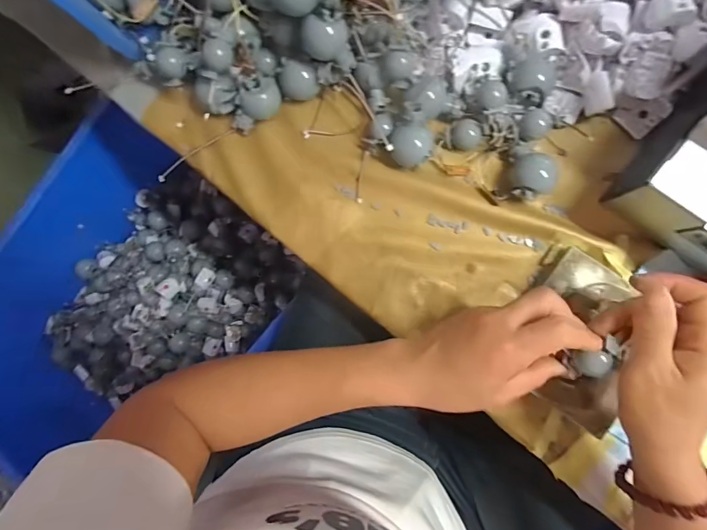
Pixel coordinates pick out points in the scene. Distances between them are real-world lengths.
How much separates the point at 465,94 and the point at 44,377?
85.1 centimetres

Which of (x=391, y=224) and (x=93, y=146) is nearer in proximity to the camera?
(x=391, y=224)

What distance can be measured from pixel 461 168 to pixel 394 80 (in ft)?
0.308

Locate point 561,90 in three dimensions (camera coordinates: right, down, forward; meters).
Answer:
(0.176, -0.148, 0.357)

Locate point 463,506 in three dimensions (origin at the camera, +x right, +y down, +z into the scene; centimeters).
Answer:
(11.3, 24.9, 43.3)

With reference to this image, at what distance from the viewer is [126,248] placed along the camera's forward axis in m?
0.779

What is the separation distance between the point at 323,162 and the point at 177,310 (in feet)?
1.447

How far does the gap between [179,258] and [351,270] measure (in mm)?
453

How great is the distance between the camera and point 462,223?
1.223ft

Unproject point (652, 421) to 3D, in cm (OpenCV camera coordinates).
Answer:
(17.7, 9.3, 24.8)

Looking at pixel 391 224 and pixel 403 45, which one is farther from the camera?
pixel 391 224

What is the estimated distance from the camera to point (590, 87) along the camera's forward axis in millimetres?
340

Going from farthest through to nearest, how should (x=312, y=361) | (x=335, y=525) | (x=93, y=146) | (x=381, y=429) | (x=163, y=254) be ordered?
(x=163, y=254) > (x=93, y=146) > (x=381, y=429) > (x=312, y=361) > (x=335, y=525)

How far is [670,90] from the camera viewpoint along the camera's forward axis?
33.2 cm

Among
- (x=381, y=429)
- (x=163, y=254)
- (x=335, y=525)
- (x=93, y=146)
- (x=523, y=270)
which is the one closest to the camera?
(x=335, y=525)

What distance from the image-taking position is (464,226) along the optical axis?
1.222 ft

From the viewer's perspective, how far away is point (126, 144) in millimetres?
657

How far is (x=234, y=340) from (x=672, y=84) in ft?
2.278

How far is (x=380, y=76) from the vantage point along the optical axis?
35.7cm

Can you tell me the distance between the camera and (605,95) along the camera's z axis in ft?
1.102

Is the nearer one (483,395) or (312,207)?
(483,395)

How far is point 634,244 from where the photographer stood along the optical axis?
0.351 m

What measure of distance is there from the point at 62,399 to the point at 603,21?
3.210 ft
